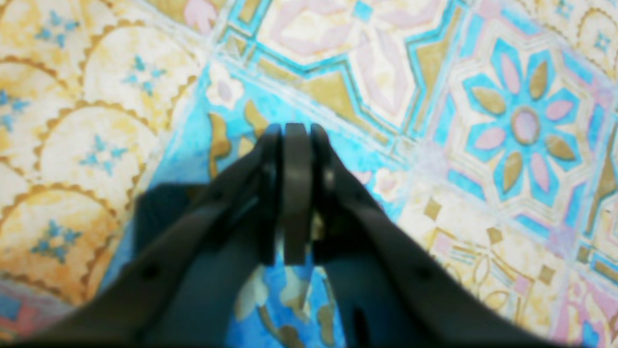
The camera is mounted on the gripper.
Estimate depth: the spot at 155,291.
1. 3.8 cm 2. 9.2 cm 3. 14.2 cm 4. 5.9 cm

4

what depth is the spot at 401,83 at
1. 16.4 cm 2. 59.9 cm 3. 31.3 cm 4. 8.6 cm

1

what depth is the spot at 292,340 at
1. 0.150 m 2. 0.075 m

1

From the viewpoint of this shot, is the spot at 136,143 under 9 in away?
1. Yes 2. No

1

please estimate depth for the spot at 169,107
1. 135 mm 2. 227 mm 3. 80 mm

1

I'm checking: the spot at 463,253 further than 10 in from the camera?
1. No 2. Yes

1

